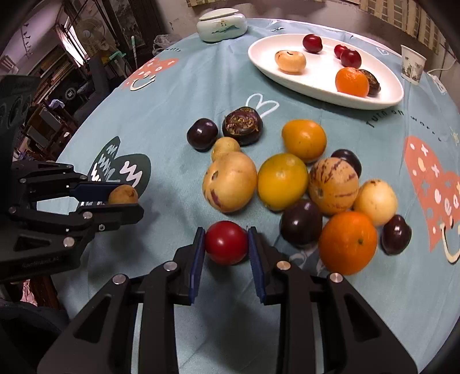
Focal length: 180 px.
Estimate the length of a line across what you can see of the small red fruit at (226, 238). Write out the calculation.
True span ~ 3.0 cm
Opposite edges: (226, 220), (226, 265)
Apparent span = 265 - 220 = 45 px
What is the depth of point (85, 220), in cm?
8.3
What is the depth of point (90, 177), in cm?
20.5
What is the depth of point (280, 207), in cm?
11.8
